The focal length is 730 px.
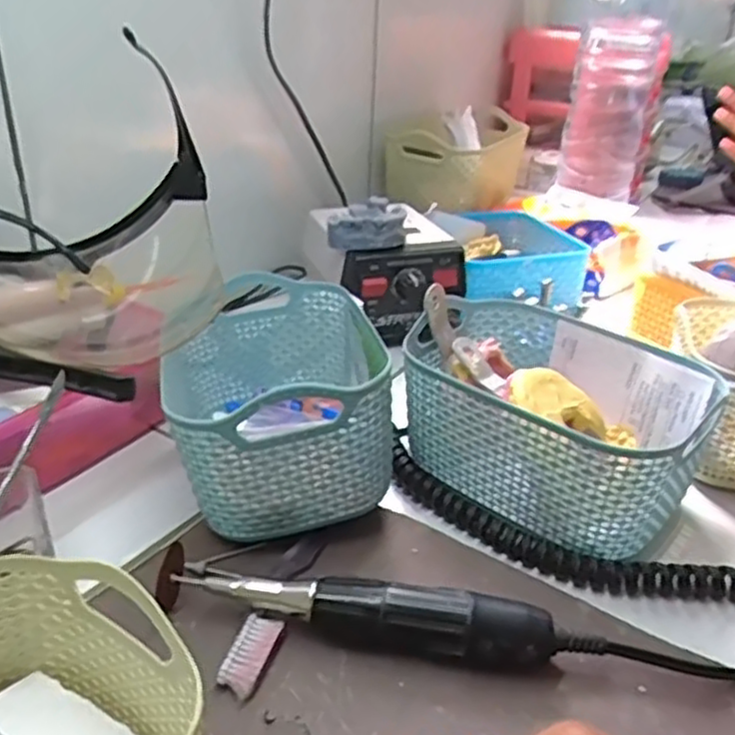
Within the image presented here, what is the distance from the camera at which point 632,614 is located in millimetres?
359

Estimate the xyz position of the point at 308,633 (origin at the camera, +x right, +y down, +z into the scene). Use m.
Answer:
(-0.027, 0.122, 0.334)

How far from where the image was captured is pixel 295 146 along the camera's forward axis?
2.225 ft

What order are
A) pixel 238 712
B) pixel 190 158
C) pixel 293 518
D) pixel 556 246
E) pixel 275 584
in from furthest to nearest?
pixel 556 246, pixel 190 158, pixel 293 518, pixel 275 584, pixel 238 712

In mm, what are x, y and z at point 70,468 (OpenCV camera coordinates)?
(-175, 60, 431)

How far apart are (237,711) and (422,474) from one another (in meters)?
0.174

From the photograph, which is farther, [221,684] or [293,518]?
[293,518]

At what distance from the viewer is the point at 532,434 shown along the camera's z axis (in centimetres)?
36.5

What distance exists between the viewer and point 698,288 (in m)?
0.559

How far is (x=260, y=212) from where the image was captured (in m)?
0.701

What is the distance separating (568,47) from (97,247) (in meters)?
0.648

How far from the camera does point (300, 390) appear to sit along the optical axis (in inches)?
13.11

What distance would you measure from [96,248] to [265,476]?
0.223 meters

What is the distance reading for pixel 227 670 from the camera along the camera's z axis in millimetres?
310

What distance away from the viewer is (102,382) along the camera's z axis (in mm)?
388

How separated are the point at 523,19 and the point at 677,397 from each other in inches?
27.38

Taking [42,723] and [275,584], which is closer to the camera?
[42,723]

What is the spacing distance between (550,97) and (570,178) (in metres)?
0.152

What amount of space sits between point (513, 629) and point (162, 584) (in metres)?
0.159

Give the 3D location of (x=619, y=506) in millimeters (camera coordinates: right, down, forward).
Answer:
(124, 68, 358)

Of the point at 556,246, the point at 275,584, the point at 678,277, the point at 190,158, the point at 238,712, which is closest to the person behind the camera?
the point at 238,712

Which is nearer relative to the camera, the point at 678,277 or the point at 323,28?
the point at 678,277

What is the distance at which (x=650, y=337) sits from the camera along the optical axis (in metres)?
0.613
